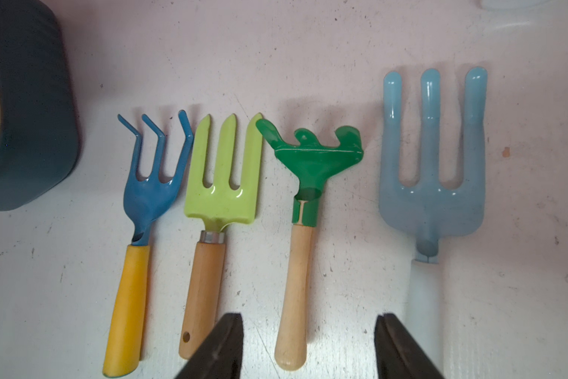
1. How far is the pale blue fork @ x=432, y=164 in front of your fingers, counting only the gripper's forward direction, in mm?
98
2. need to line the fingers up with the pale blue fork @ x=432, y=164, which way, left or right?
right
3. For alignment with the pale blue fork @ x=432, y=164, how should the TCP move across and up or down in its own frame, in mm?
right: 79, then up: 23
